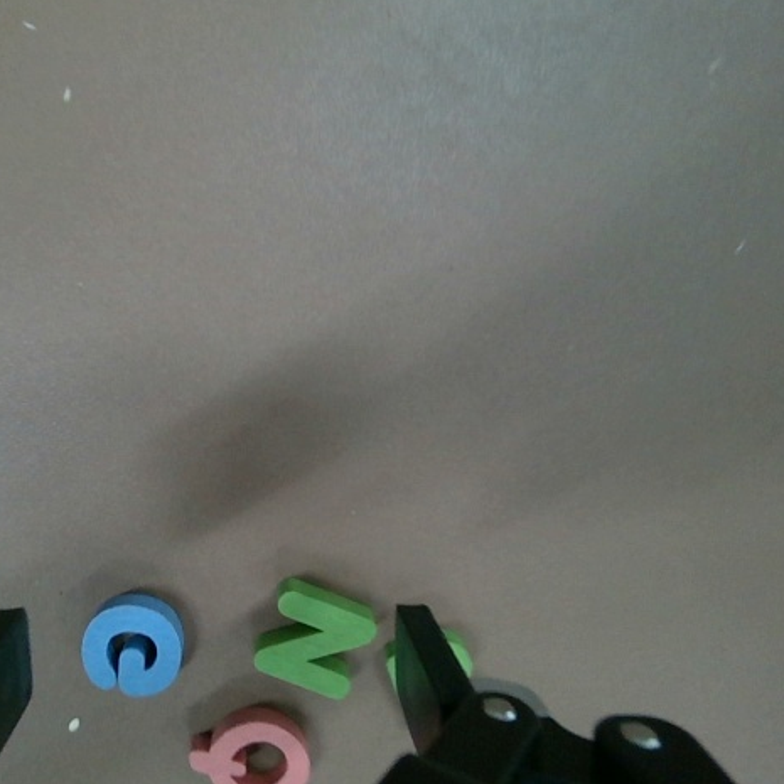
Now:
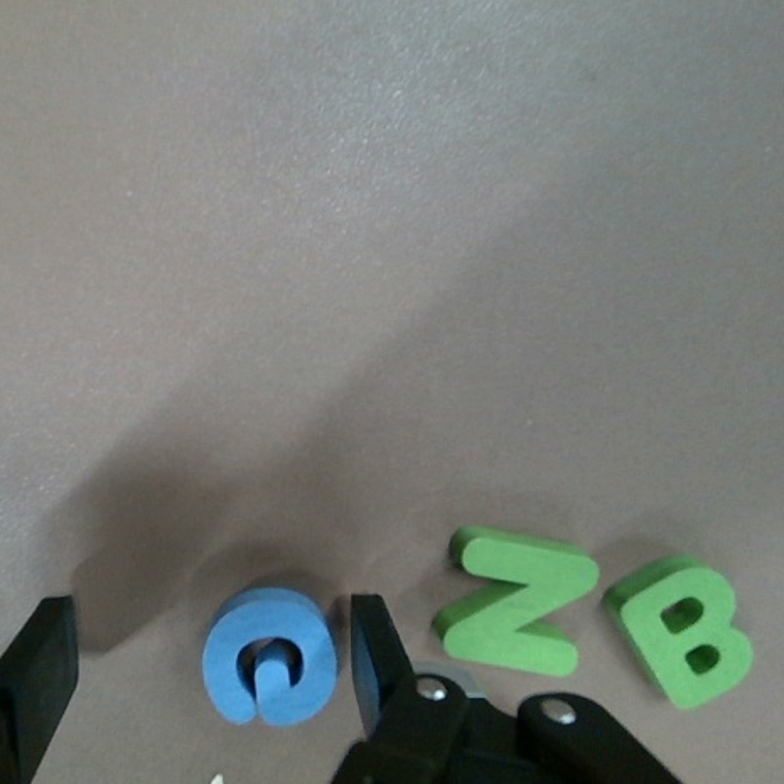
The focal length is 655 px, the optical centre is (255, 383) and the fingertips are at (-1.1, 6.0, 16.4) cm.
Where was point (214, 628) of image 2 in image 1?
[95, 617]
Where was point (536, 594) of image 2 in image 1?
[327, 638]
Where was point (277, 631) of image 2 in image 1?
[141, 629]
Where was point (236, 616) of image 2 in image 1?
[113, 612]
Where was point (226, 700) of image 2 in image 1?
[96, 670]
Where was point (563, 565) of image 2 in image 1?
[351, 622]
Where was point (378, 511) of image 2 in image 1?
[227, 555]
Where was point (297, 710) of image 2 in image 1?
[146, 687]
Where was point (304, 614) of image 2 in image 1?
[162, 621]
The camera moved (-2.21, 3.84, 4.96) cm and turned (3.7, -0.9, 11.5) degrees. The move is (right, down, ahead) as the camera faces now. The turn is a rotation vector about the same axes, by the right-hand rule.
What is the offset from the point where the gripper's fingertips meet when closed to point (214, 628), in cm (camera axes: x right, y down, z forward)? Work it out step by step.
In image 1: (95, 617)
Lens distortion: small
Corrected for the turn = (95, 617) rotated by (-3.7, 0.9, -11.5) degrees = (157, 692)
Parallax in y = 692 - 628 = 64 px
Pixels from centre = 692 - 383 = 309 px
Depth = (focal length * move down - pixels from centre * move ahead) / parallax = (655 * 3.84 - 309 * 4.96) / 64 = (2515.2 - 1532.64) / 64 = 982.56 / 64 = 15.4 cm
Right of the camera = (x - centre x) * depth / focal length = (214 - 255) * 15.4 / 655 = -1.0 cm
Down from the camera = (y - centre y) * depth / focal length = (628 - 383) * 15.4 / 655 = 5.8 cm
Offset = (right, down, depth) - fingertips = (-1.0, 5.8, 15.4) - (-1.1, 6.0, 16.4) = (0.1, -0.2, -1.0) cm
If I closed now, would that point be between the fingertips? yes
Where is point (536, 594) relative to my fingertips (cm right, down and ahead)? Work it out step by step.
In image 1: (327, 638)
Lens distortion: small
Corrected for the turn = (327, 638) rotated by (-3.7, 0.9, -11.5) degrees = (395, 667)
Parallax in x = 395 - 536 = -141 px
Pixels from centre = 395 - 255 = 140 px
Depth = (focal length * move right - pixels from centre * move ahead) / parallax = (655 * (-2.21) - 140 * 4.96) / (-141) = (-1447.55 - 694.4) / (-141) = -2141.95 / (-141) = 15.2 cm
Right of the camera = (x - centre x) * depth / focal length = (536 - 255) * 15.2 / 655 = 6.5 cm
Down from the camera = (y - centre y) * depth / focal length = (594 - 383) * 15.2 / 655 = 4.9 cm
Offset = (right, down, depth) - fingertips = (6.5, 4.9, 15.2) - (-1.1, 6.0, 16.4) = (7.6, -1.1, -1.2) cm
If I closed now, would that point be between the fingertips? no
